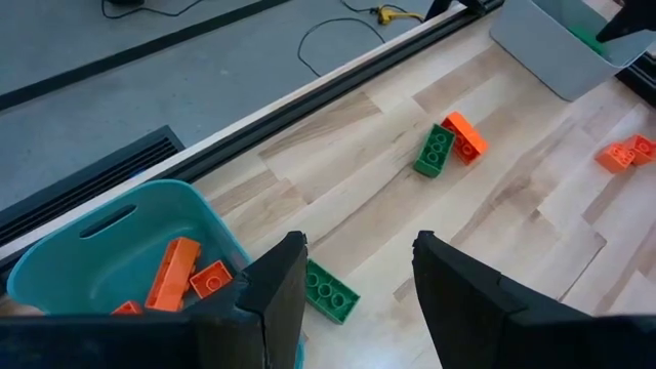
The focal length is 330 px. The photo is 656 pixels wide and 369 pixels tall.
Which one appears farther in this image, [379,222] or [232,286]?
[379,222]

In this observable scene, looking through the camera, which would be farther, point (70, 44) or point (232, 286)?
point (70, 44)

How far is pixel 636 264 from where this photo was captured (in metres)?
0.409

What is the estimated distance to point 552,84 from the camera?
19.94 inches

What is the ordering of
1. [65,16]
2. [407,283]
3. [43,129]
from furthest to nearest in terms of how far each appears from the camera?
[65,16] → [43,129] → [407,283]

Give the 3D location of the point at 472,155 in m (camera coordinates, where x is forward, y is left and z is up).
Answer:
(0.425, -0.181, 0.042)

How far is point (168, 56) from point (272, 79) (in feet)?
1.518

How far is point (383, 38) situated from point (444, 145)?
4.794 ft

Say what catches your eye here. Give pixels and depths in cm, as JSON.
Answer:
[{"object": "teal bin", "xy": [60, 256], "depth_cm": 26.6}]

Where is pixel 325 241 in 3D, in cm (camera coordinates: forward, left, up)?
(36.3, 0.6, -5.9)

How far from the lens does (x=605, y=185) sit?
1.489 feet

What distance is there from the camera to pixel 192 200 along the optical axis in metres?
0.296

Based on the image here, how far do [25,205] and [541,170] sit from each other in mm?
862

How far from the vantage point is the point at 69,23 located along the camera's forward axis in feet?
4.735

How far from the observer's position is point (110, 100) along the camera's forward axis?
52.04 inches

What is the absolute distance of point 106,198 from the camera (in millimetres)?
340

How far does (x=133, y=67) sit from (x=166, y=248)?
54.87 inches

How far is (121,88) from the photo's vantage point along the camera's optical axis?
1352mm
